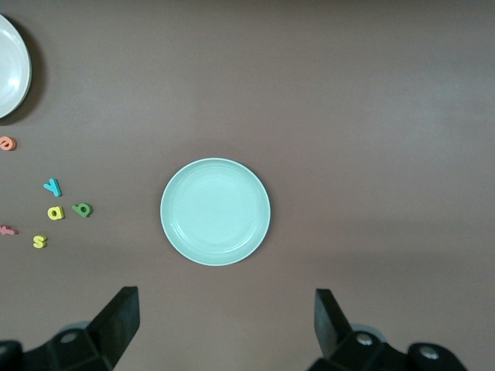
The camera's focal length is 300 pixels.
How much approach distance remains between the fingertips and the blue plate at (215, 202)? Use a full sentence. The blue plate at (215, 202) lies ahead of the gripper tips, along the gripper axis, by 15.6 inches.
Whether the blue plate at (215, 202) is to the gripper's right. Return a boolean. false
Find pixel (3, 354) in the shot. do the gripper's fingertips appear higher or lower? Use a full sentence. In the shot, the gripper's fingertips appear higher than pixel (3, 354).
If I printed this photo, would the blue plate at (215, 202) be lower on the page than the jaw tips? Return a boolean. False.
